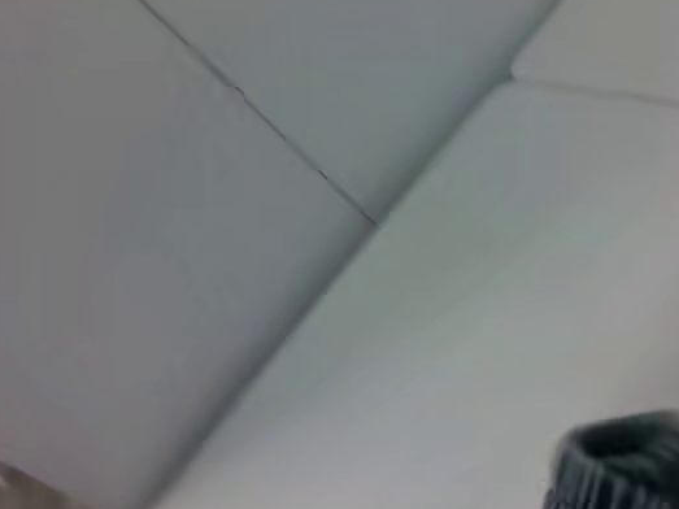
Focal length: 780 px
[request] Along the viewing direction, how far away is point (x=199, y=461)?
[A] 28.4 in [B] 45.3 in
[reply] A
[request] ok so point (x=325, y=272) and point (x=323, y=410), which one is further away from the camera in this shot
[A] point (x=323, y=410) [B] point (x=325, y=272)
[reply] B
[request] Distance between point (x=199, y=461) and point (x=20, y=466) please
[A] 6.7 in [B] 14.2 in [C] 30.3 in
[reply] A
